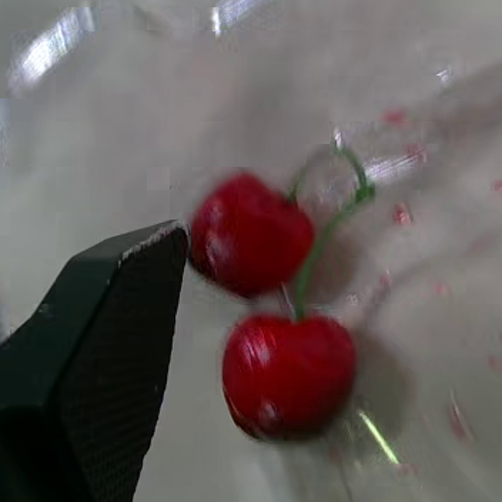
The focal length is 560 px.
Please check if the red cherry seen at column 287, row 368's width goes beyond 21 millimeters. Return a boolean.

True

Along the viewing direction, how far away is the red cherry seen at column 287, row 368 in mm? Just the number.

127

